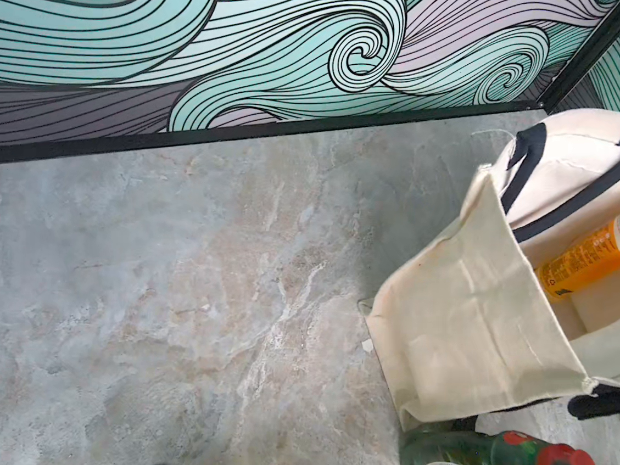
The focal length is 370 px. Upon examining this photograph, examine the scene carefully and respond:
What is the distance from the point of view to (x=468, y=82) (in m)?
0.673

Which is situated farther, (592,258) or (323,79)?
(323,79)

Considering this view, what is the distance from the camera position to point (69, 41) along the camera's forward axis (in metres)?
0.425

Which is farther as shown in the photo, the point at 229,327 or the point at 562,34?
the point at 562,34

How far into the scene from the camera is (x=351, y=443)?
37.2 centimetres

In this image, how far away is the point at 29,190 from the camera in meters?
0.449

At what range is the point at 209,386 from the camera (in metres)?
0.381

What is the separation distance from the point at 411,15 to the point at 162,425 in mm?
561

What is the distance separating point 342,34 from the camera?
51.8cm

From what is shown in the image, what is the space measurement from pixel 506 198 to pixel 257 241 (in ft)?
0.944

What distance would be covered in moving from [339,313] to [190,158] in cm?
26.7

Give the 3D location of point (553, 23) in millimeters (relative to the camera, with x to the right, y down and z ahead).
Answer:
(425, -339, 621)

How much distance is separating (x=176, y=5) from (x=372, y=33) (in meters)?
0.251

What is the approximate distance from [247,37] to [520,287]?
0.419 meters

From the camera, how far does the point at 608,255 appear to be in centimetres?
39.8

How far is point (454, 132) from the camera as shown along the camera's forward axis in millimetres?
642

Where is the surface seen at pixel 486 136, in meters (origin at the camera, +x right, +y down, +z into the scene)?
(0.326, -0.163, 0.657)

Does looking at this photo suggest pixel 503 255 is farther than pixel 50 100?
No

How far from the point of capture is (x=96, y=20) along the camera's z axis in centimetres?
41.8

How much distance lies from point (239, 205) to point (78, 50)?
0.703ft

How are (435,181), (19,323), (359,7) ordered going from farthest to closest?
(435,181)
(359,7)
(19,323)

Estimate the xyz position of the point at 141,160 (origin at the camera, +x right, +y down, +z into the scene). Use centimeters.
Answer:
(-20.1, -8.0, 49.3)

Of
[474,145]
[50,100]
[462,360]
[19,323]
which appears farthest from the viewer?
[474,145]
